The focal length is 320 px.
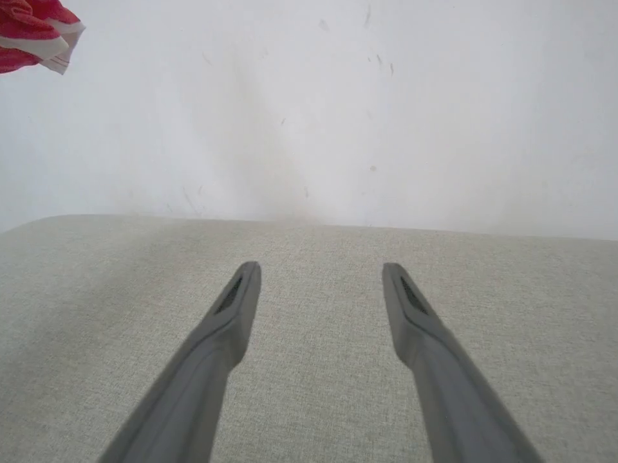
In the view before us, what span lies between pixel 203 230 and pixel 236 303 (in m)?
0.397

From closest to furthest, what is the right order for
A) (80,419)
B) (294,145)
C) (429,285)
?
(80,419), (429,285), (294,145)

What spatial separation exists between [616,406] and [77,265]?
0.527 m

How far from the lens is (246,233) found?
0.441m

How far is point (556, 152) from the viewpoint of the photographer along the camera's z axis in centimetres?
45.0

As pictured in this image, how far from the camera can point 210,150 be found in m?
0.615

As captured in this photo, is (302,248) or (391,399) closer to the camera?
(391,399)

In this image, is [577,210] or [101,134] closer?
[577,210]

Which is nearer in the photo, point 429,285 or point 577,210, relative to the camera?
point 429,285

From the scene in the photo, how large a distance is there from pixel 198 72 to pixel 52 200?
0.558 meters

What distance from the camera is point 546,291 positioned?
276 millimetres

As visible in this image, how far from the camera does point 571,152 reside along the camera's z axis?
444 millimetres

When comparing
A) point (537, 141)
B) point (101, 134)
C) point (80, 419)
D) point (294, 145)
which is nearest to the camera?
point (80, 419)

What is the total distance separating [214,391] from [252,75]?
54.6cm

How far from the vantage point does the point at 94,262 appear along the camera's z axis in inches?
15.47

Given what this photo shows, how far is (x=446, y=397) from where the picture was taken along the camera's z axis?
0.200 feet

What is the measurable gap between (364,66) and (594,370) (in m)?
0.454

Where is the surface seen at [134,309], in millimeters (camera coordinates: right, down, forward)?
(-163, 73, 298)

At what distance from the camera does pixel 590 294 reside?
0.269 meters

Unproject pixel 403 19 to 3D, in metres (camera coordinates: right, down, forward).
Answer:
(0.129, -0.287, 0.437)

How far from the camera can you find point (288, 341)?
245mm

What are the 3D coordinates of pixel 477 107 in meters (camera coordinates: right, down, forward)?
(0.246, -0.180, 0.457)

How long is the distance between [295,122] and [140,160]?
0.348 m
